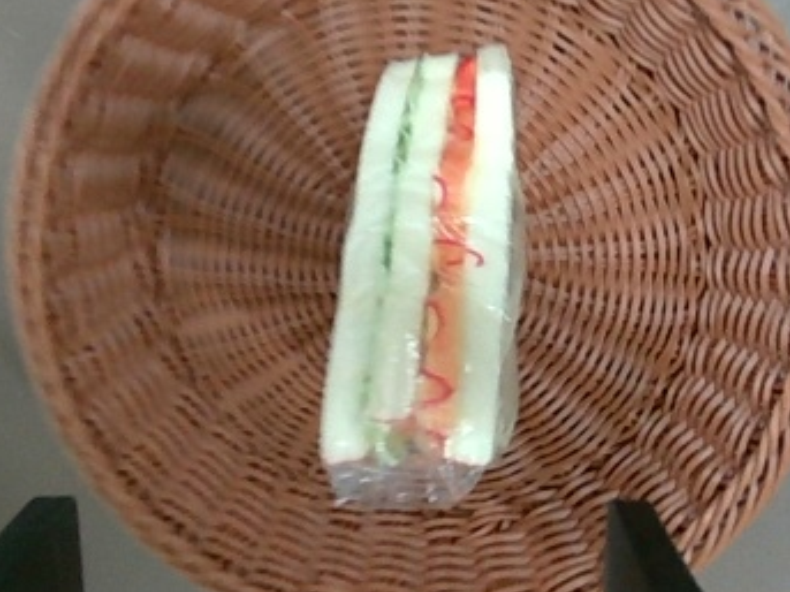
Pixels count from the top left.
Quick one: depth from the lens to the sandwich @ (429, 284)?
That's 25.8 centimeters.

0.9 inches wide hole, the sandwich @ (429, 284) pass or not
no

